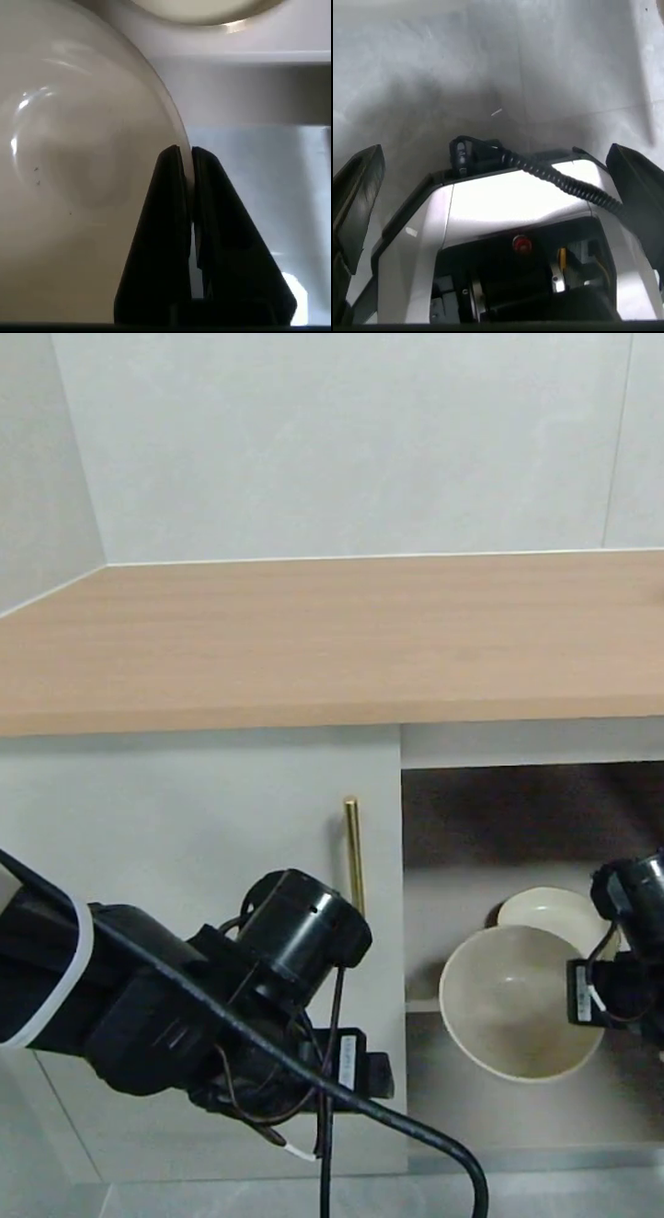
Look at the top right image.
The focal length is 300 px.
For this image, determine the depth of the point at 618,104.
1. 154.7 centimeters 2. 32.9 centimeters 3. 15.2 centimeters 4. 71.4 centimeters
4
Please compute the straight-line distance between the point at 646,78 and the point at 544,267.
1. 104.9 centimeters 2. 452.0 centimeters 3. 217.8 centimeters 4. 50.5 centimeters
4
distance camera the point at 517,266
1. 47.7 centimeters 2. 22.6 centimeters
1
